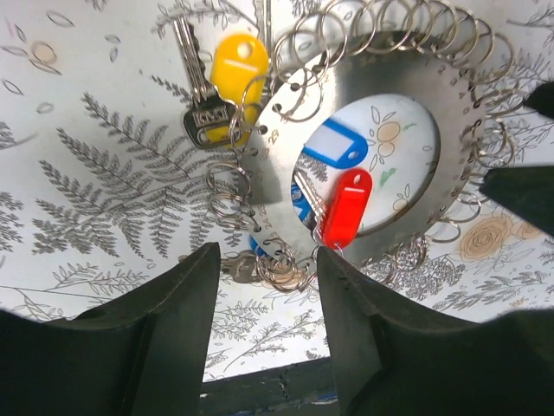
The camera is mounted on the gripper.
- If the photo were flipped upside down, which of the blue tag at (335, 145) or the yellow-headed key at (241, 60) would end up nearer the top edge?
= the blue tag
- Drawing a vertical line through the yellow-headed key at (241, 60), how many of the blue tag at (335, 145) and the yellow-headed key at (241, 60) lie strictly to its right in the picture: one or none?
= one
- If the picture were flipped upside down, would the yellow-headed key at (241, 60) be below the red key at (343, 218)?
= yes
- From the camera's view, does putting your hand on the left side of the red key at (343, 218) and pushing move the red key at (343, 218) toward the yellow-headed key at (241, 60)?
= no
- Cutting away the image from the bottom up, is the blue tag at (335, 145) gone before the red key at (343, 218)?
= no
